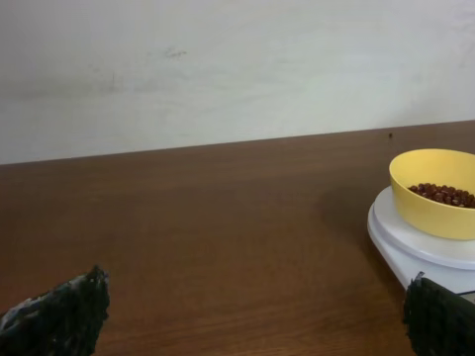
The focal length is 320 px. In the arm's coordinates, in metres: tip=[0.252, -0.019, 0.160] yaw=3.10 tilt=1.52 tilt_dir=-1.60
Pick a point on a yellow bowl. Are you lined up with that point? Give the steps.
Yellow bowl: at (460, 169)
Where the gripper would land, going straight down: below the image
Gap right in the image ≈ 0.219 m
Gap up in the image ≈ 0.256 m
Image right, in the arm's axes = (cos(yaw), sin(yaw)) = (cos(3.10), sin(3.10)) = (-0.999, 0.042)
Image up, in the arm's axes = (-sin(yaw), cos(yaw)) = (-0.042, -0.999)
Move = gap right · image right + gap up · image up = 0.219 · (-0.999, 0.042) + 0.256 · (-0.042, -0.999) = (-0.230, -0.247) m
Target = tip + move = (0.252, -0.019) + (-0.230, -0.247) = (0.022, -0.266) m
Length of the move = √((-0.230)² + (-0.247)²) = 0.338 m
Lined up (within 0.02 m)? 0.338 ≥ 0.02, so no
